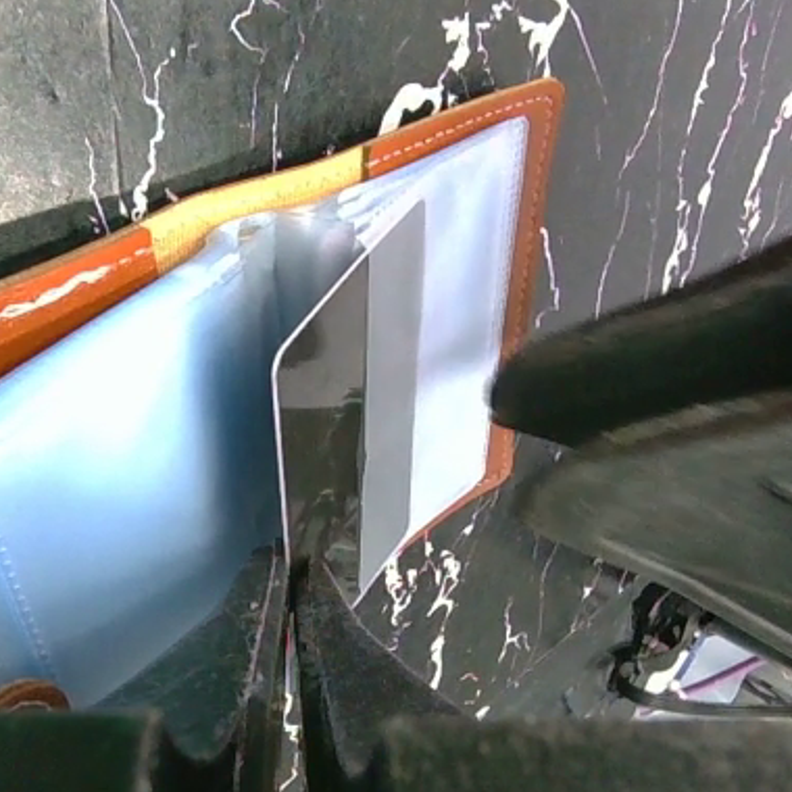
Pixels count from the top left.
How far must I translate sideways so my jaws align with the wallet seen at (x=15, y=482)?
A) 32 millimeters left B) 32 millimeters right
A) 32 millimeters left
